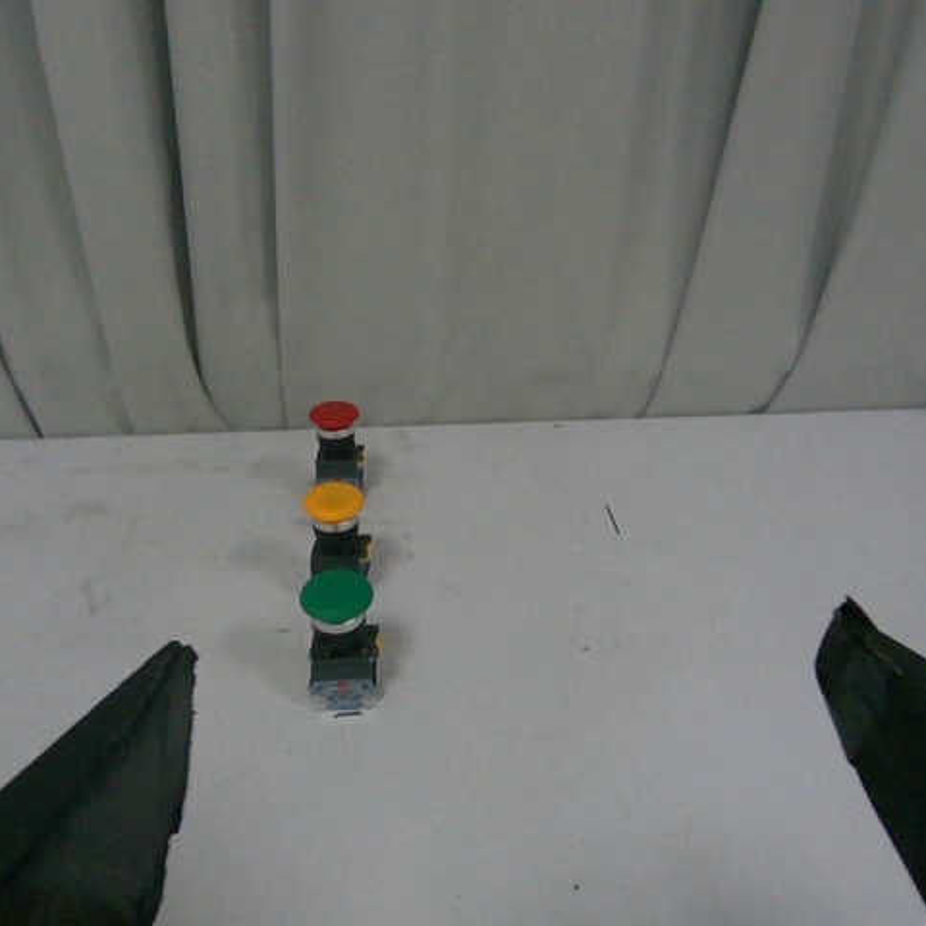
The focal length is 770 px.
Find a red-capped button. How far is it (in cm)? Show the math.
Position in the image: (330, 415)
Opposite edges: (309, 416), (357, 416)
Size in the image = 357 - 309 = 48 px
Real size ~ 3.6 cm
Depth = focal length * real size / size in the image = 770 * 3.6 / 48 = 57.8 cm
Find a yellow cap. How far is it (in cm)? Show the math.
Position in the image: (334, 502)
Opposite edges: (305, 503), (363, 503)
Size in the image = 363 - 305 = 58 px
Real size ~ 3.5 cm
Depth = focal length * real size / size in the image = 770 * 3.5 / 58 = 46.5 cm
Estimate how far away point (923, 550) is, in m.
0.544
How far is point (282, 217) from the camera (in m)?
0.579
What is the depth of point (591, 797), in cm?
37.8
